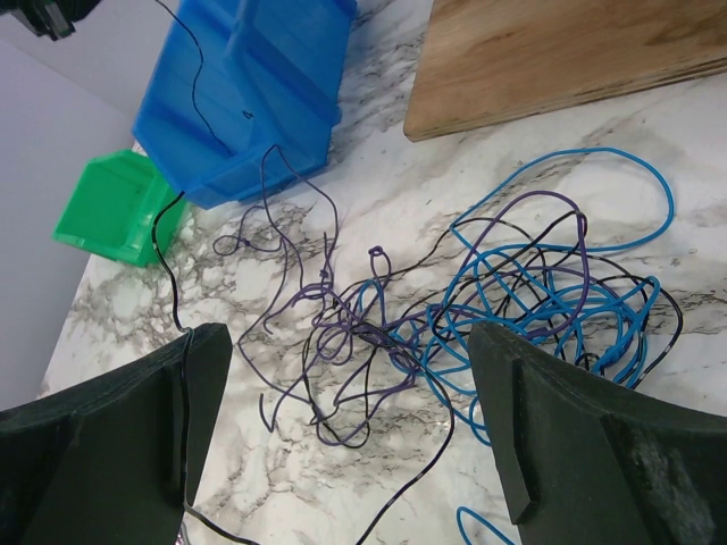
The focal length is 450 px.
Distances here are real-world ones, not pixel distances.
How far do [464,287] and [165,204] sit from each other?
406 millimetres

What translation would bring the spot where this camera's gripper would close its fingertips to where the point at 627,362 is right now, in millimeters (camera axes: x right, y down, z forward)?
(119, 18, 42)

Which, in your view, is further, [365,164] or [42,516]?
[365,164]

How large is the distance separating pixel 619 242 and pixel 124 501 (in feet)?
0.716

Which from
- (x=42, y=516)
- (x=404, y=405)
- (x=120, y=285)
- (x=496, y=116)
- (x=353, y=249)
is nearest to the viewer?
(x=42, y=516)

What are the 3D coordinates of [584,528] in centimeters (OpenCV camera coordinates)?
(3.7, 4.4, 7.6)

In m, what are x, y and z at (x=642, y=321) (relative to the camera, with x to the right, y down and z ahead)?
(0.118, 0.020, 0.189)

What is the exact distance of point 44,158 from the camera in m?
0.717

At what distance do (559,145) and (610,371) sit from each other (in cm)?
12.8

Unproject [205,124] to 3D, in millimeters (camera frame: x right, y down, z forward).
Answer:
(-162, -151, 443)

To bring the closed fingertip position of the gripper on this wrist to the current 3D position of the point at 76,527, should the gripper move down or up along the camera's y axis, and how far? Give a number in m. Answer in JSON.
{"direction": "down", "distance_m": 0.022}

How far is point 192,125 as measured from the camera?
1.417 ft

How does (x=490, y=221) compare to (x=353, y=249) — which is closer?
(x=490, y=221)

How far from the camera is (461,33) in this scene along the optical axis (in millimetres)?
315

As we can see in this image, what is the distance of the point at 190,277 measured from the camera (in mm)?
466

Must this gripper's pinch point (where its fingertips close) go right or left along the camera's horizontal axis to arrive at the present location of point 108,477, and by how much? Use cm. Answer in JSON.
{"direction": "left", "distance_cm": 4.1}

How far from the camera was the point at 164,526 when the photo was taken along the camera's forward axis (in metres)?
0.101

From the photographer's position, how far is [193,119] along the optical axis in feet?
1.423

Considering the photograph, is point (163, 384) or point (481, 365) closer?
point (163, 384)

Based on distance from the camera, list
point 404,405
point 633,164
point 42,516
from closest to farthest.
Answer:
1. point 42,516
2. point 633,164
3. point 404,405

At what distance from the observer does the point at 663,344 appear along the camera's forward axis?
0.609 ft

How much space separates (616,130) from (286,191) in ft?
0.888

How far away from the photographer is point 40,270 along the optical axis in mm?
697

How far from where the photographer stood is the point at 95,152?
30.56 inches

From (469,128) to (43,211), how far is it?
0.719 metres

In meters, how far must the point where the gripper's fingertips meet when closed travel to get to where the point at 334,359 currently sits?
0.156

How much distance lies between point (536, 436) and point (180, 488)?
0.086m
